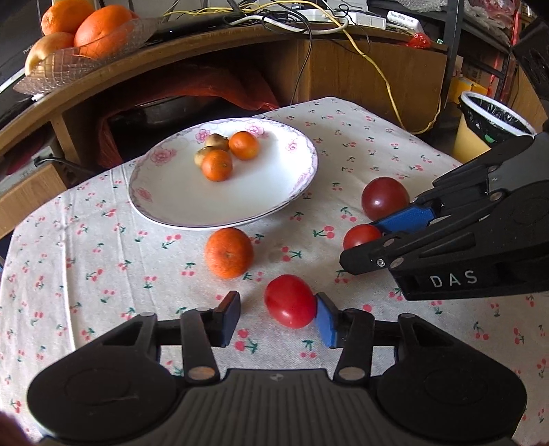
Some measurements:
1. What is the depth value of the spot at [196, 123]? Reply in plain English.
The distance from the camera to the spot at [196, 123] comes out to 405 mm.
2. I need to know which is nearer the camera, the spot at [323, 408] or the oval tomato at [291, 305]. Reply in plain English.
In the comparison between the spot at [323, 408] and the oval tomato at [291, 305], the closer to the camera is the spot at [323, 408].
3. For this image, determine the depth of the spot at [241, 382]. Reply in plain English.
The spot at [241, 382] lies at roughly 57 mm from the camera.
4. How far from the camera would you say the spot at [78, 136] is? Reply in plain English.
Relative to the camera, the spot at [78, 136] sits at a depth of 276 mm.
5. What distance is the spot at [470, 294] from the camera at? Reply in plain English.
The z-distance from the camera to the spot at [470, 294] is 74 mm.
6. farther from camera: the spot at [385, 46] than the spot at [150, 435]? Reply YES or NO.
YES
7. In three-dimensional space, how far apart are the oval tomato at [291, 305] and the spot at [385, 46]? Reply in plain English.
The 3D distance between the oval tomato at [291, 305] and the spot at [385, 46] comes to 531 mm.
